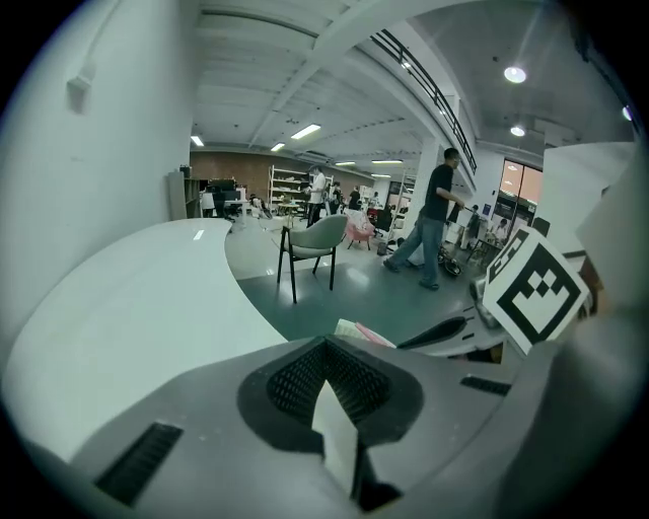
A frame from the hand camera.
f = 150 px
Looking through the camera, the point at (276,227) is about 4.00 m away.
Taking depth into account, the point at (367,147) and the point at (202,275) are 5.60 m apart.
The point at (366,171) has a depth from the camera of 5.09 m.
